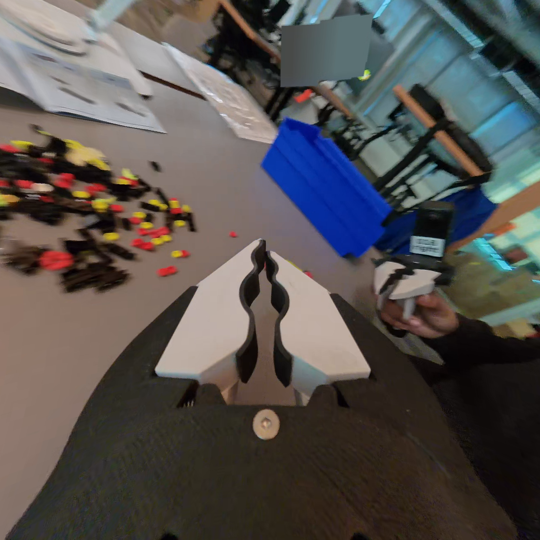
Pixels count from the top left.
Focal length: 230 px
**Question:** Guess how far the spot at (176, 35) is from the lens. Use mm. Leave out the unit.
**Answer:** 1943

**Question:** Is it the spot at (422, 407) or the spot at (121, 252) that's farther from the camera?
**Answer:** spot at (121, 252)

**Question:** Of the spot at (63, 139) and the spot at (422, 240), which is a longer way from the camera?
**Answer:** spot at (422, 240)

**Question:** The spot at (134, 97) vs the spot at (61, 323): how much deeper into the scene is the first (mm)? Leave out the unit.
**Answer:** 185

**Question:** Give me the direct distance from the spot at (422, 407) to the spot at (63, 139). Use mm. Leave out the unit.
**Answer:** 331

